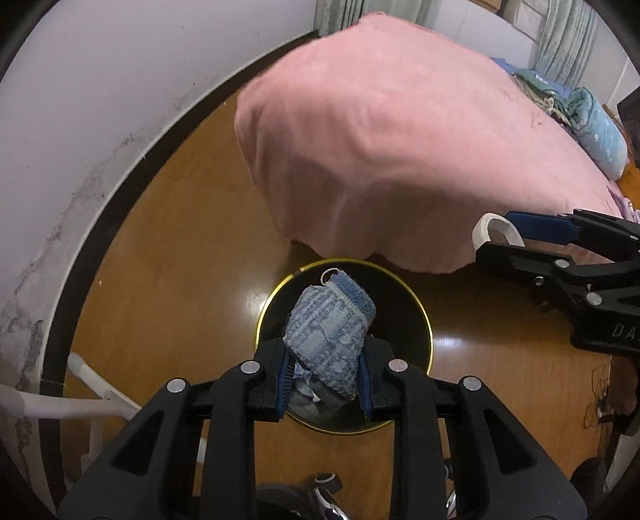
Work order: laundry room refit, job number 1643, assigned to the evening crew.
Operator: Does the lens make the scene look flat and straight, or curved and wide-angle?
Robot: Curved and wide-angle
Operator: nearer the camera? the spot at pixel (327, 51) or the spot at pixel (203, 344)
Robot: spot at pixel (327, 51)
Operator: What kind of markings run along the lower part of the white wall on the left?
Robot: Grey, marble-like streaks
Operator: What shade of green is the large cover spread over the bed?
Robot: It isn't green; it's pink
Operator: Find the depth of the pink cover at (400, 140). Measure in inches. No need to be exact.
Robot: 10
Operator: Say which is more distant from the camera: the blue-and-white knitted sock at (330, 336) or the spot at pixel (479, 309).
Robot: spot at pixel (479, 309)
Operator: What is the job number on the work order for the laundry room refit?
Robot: 1643
